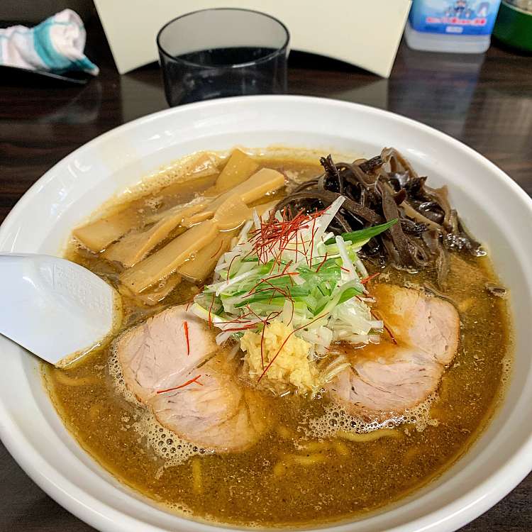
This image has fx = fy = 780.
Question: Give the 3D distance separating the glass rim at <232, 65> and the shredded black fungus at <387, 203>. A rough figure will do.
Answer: Approximately 127 millimeters.

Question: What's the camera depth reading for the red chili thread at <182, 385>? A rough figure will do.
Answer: Maybe 333 millimeters.

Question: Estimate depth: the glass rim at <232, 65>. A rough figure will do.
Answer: The camera is 432 millimeters from the glass rim at <232, 65>.

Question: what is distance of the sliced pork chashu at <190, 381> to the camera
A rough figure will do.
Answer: 334 millimeters from the camera.

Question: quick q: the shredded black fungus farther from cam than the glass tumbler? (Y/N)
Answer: N

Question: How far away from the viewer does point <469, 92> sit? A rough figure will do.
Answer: About 511 millimeters.

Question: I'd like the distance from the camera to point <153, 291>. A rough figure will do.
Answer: Looks like 368 millimeters.

